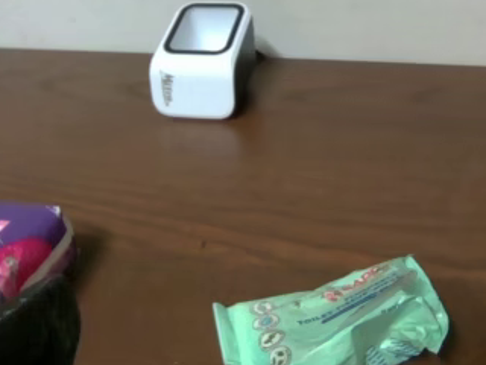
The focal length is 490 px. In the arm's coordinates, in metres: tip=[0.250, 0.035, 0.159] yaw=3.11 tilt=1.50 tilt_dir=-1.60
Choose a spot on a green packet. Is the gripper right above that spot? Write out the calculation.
Green packet: pixel (313, 339)
Going straight down, the gripper lands: below the picture
Offset right in the picture ≈ -0.006 m
Offset up in the picture ≈ 0.097 m
Picture right, in the arm's axes = (cos(yaw), sin(yaw)) = (cos(3.11), sin(3.11)) = (-1.000, 0.032)
Picture up, in the arm's axes = (-sin(yaw), cos(yaw)) = (-0.032, -1.000)
Move = offset right × picture right + offset up × picture up = -0.006 × (-1.000, 0.032) + 0.097 × (-0.032, -1.000) = (0.003, -0.097) m
Goal = tip + move = (0.250, 0.035) + (0.003, -0.097) = (0.253, -0.062) m
Length of the move = √(0.003² + (-0.097)²) = 0.097 m
Lined up (within 0.02 m)? 0.097 ≥ 0.02, so no
